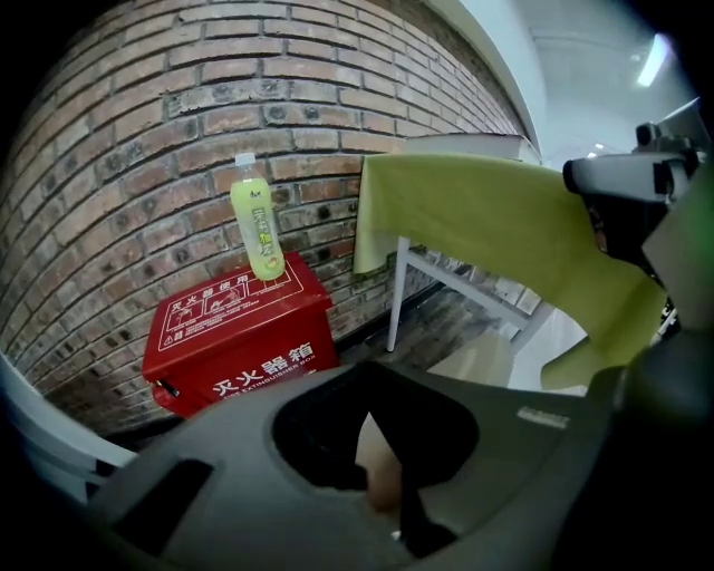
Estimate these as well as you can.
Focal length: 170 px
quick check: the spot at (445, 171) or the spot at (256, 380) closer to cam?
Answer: The spot at (445, 171)
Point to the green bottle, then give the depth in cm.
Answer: (257, 229), 23.8 cm
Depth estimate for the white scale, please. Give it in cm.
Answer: Not in the image
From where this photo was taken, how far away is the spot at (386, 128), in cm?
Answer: 37.3 cm
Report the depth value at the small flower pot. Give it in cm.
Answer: Not visible
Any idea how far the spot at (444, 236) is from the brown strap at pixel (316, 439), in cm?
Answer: Not in view
